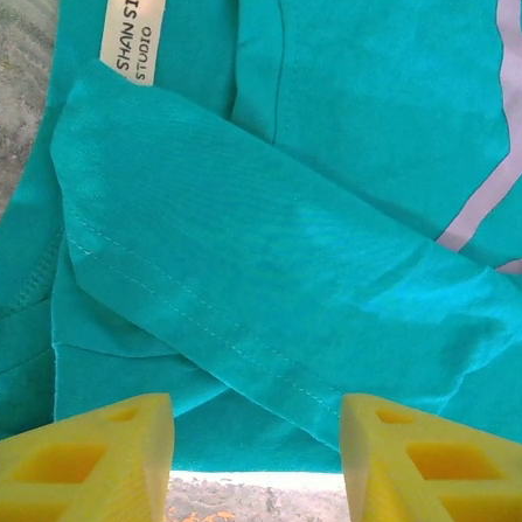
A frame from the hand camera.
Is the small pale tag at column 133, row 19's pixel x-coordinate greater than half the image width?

no

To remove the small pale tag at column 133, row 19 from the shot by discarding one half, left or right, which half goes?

left

